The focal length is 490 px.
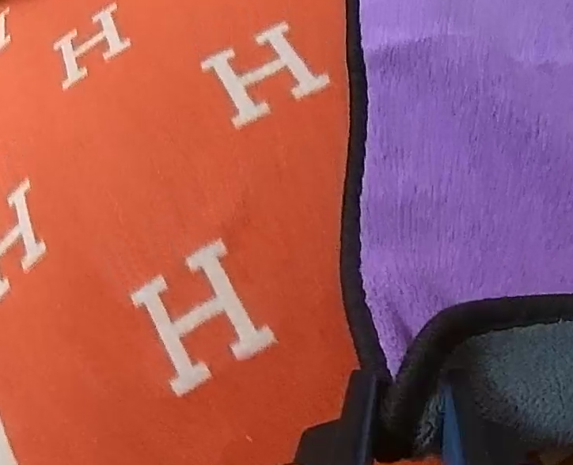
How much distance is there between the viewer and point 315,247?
0.176 meters

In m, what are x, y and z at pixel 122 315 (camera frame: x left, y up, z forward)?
(0.067, -0.032, 0.187)

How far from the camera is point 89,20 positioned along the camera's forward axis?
0.836 ft

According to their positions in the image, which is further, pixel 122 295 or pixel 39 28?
pixel 39 28

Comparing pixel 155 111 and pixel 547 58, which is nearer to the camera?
pixel 547 58

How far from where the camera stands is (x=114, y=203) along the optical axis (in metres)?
0.205

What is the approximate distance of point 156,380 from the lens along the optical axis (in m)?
0.175

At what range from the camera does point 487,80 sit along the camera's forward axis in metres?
0.176

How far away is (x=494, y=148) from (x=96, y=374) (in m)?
0.178

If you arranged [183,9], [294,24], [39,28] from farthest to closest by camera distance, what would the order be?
[39,28] > [183,9] > [294,24]

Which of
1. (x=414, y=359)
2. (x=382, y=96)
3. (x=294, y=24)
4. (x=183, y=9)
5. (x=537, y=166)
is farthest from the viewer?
(x=183, y=9)

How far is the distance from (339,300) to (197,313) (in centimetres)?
5.4

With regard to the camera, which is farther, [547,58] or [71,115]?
[71,115]

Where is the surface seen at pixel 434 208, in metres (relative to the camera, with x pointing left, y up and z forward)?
(-0.051, 0.009, 0.165)

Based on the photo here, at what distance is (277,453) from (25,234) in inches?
6.13

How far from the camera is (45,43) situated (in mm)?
260

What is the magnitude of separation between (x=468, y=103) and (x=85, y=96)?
0.610 feet

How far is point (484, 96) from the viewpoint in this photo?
0.571 feet

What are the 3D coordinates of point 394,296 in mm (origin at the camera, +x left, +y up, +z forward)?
(-36, -21, 159)

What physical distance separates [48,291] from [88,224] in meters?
0.035

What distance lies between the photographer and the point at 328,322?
167mm

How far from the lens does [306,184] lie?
18.5cm

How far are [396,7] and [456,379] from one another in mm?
162
